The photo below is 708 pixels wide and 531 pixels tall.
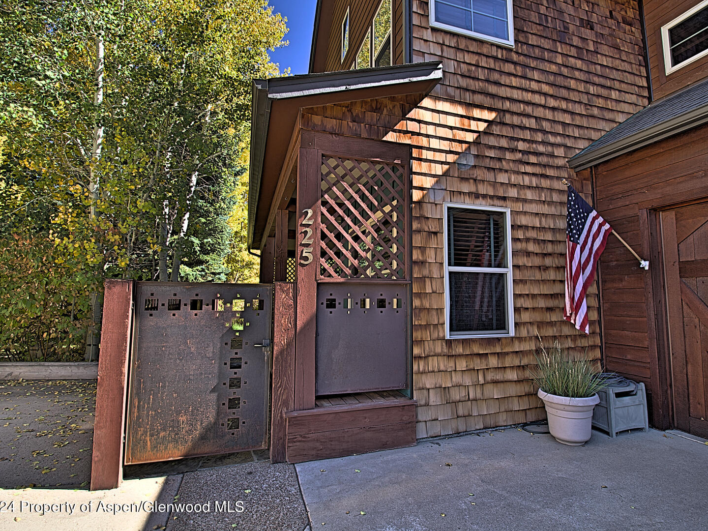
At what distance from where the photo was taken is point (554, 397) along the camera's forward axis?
340 centimetres

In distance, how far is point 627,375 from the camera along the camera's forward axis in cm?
405

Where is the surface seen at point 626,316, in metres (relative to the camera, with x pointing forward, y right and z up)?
(4.09, 3.00, -0.56)

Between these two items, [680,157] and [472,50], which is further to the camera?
[472,50]

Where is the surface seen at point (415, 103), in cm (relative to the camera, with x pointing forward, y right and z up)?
(391, 64, 167)

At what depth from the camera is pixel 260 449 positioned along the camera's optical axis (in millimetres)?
3260

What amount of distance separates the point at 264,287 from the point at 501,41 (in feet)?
12.8

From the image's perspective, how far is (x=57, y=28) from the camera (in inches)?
337

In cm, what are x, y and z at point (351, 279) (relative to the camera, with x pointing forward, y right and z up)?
(344, -1, -12)

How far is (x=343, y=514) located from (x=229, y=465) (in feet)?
3.95

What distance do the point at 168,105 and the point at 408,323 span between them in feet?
29.3

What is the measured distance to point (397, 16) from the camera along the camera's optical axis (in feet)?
14.1

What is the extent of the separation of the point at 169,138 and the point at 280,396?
8.72 metres

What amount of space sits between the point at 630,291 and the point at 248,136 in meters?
13.5

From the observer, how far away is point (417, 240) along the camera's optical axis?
3745mm

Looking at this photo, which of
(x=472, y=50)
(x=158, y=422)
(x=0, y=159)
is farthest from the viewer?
(x=0, y=159)

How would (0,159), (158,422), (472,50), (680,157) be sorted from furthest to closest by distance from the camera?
(0,159)
(472,50)
(680,157)
(158,422)

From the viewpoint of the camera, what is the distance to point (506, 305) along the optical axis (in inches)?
159

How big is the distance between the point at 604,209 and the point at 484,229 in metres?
1.61

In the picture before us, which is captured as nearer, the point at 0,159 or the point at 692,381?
the point at 692,381

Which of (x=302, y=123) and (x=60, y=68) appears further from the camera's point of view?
(x=60, y=68)

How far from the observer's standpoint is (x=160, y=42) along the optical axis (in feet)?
32.7

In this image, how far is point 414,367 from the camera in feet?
11.8
